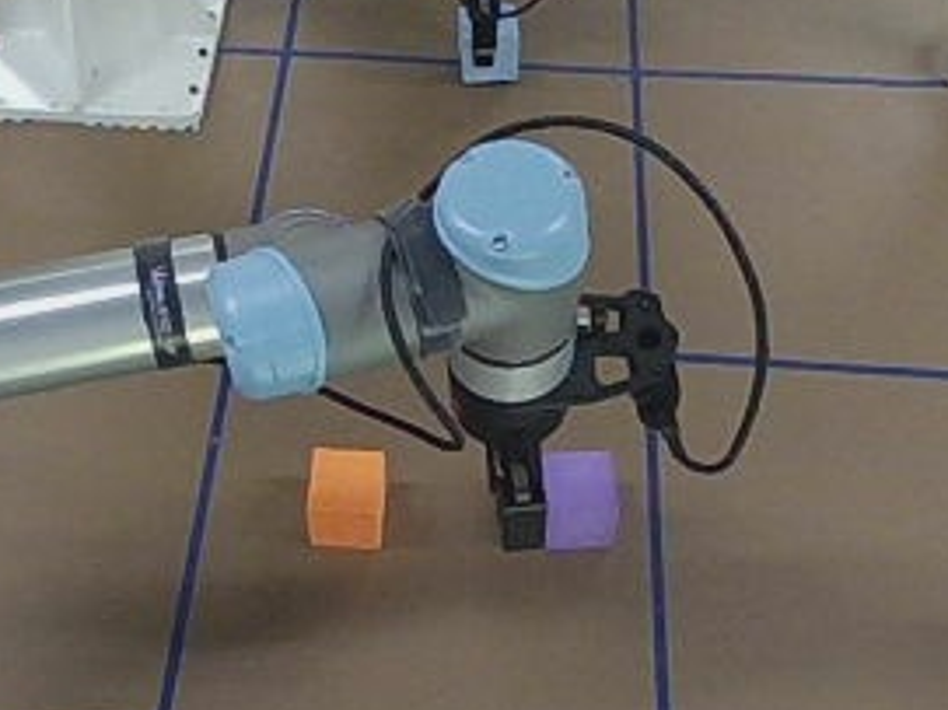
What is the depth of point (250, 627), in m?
1.072
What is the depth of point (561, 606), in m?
1.083
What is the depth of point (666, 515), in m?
1.132
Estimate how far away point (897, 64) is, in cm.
146.4
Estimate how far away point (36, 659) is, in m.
1.054
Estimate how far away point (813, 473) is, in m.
1.157
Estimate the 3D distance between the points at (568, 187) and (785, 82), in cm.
92.1
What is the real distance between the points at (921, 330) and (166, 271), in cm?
81.6
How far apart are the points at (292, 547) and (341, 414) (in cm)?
14.1
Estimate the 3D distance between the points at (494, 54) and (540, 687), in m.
0.702
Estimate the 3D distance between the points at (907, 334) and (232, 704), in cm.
72.6
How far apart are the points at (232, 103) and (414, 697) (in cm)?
71.0
